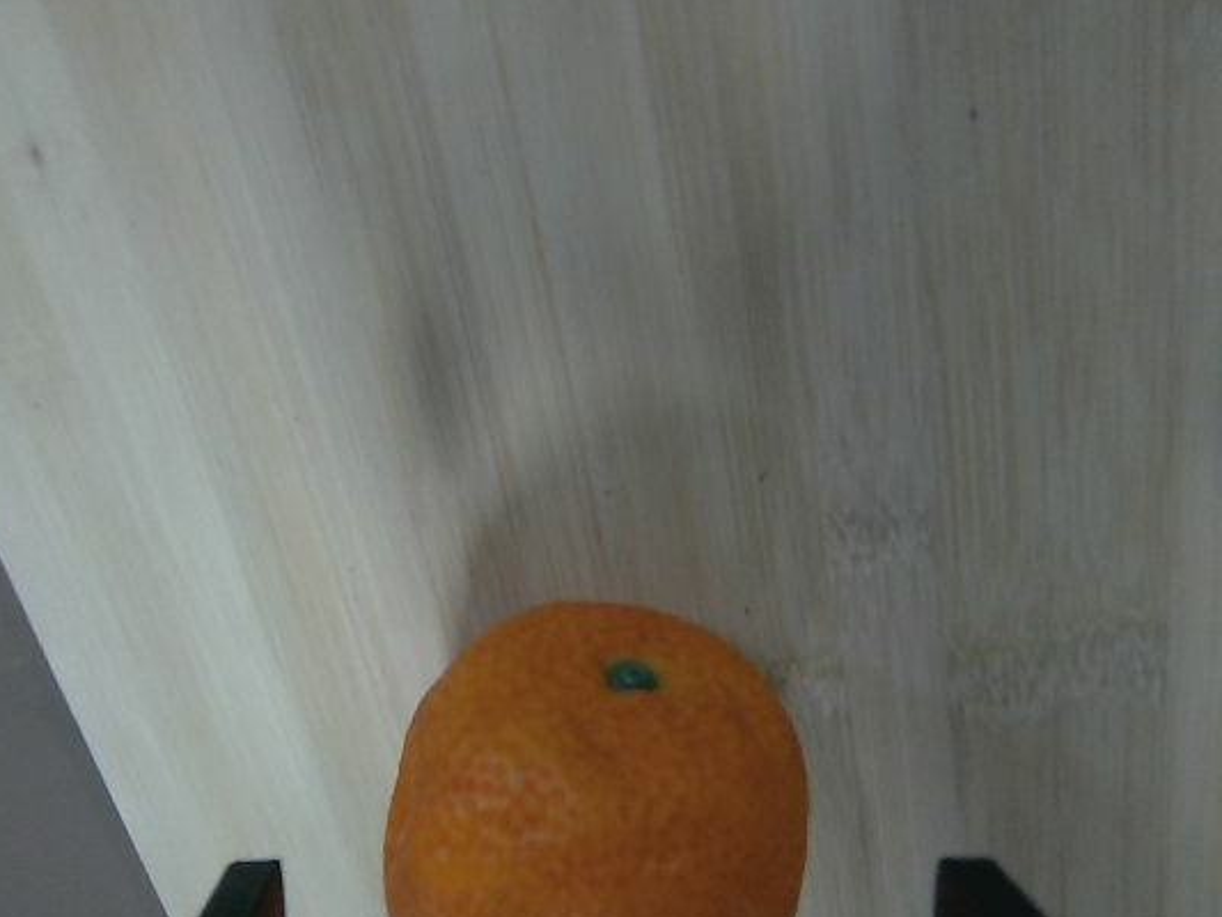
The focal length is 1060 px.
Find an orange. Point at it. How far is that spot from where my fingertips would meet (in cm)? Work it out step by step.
Where the fingertips would meet: at (576, 912), depth ≈ 16.0 cm
Orange: at (597, 819), depth ≈ 17.0 cm
Forward = object depth - fingertip depth = 17.0 - 16.0 = 1.0 cm
Right of the fingertips ≈ 0.4 cm
Down from the fingertips ≈ -1.2 cm
Distance = sqrt(forward^2 + right^2 + down^2) = sqrt(1.0^2 + 0.4^2 + (-1.2)^2) = 1.6 cm
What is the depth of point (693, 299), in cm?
18.3
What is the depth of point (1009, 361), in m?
0.180
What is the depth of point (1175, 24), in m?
0.157
